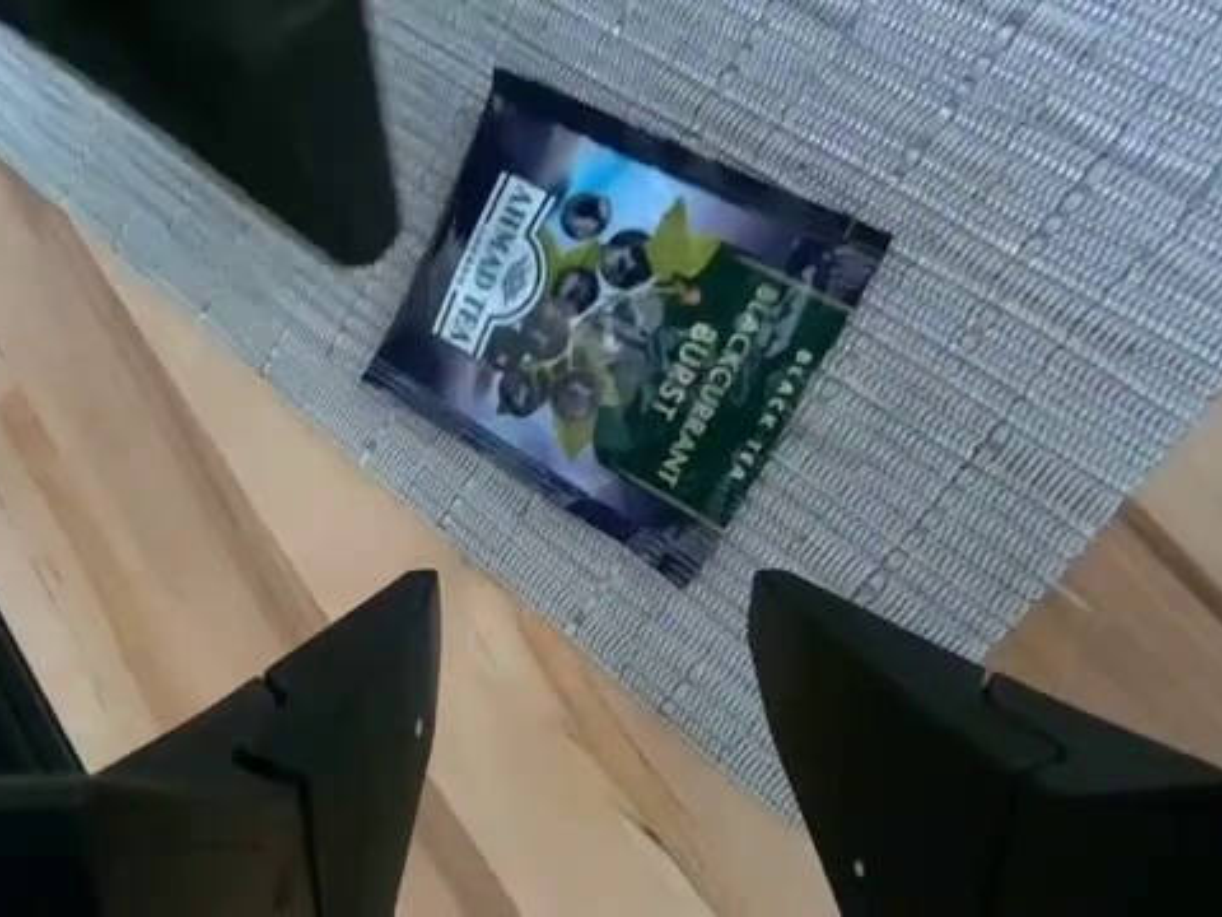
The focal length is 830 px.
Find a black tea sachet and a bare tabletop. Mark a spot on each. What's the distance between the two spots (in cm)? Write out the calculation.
Black tea sachet: at (630, 329), depth ≈ 14.4 cm
Bare tabletop: at (138, 510), depth ≈ 20.1 cm
Gap in the image plane ≈ 11.8 cm
Depth gap = 20.1 - 14.4 = 5.7 cm
Distance = sqrt(gap in the image plane^2 + depth gap^2) = sqrt(11.8^2 + 5.7^2) = 13.1 cm
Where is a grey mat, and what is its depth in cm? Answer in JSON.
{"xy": [1129, 230], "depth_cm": 11.3}
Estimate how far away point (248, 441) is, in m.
0.184
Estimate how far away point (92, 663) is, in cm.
21.1
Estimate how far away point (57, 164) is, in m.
0.207
